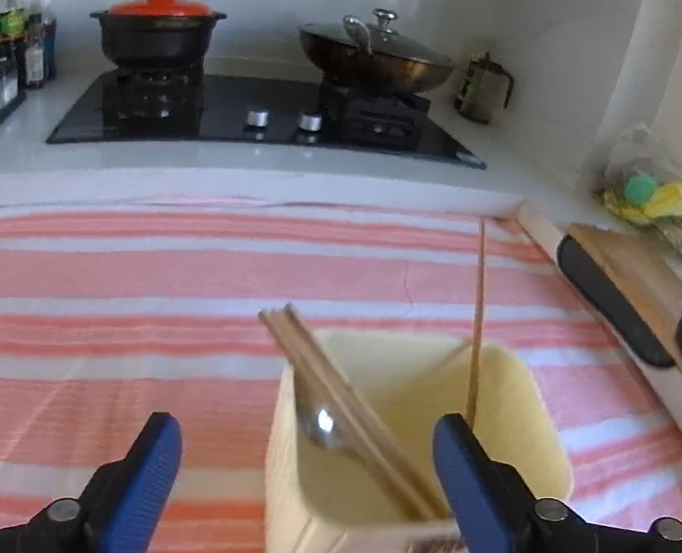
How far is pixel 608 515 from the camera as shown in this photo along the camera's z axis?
1.074ft

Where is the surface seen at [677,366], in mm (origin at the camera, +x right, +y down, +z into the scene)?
(433, 105, 445)

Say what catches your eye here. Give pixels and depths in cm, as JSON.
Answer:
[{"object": "metal spoon", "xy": [325, 426], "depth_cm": 25.6}, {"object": "stove", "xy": [265, 114], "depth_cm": 67.7}, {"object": "wok", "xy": [373, 57], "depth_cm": 70.2}, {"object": "pink striped cloth", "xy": [91, 347], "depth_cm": 35.5}, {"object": "red lid", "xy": [161, 8], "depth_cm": 61.4}, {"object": "cream utensil holder", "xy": [535, 407], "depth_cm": 25.9}]

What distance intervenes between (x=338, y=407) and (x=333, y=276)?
0.28m

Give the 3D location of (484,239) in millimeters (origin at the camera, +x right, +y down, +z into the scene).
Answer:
(222, -58, 666)

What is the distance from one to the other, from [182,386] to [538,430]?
0.28 m

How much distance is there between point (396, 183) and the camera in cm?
65.8

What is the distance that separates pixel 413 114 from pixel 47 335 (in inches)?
29.51

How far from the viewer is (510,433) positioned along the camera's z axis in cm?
26.9

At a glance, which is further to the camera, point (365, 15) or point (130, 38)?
point (365, 15)

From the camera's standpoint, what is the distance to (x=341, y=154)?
0.69 m

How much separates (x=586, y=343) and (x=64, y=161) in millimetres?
746

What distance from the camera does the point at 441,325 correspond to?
491 millimetres

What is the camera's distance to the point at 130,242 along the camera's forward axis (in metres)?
0.48

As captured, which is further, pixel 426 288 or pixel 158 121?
pixel 158 121

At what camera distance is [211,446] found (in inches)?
12.33

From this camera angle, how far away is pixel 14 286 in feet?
1.26

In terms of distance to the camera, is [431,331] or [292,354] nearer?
[292,354]
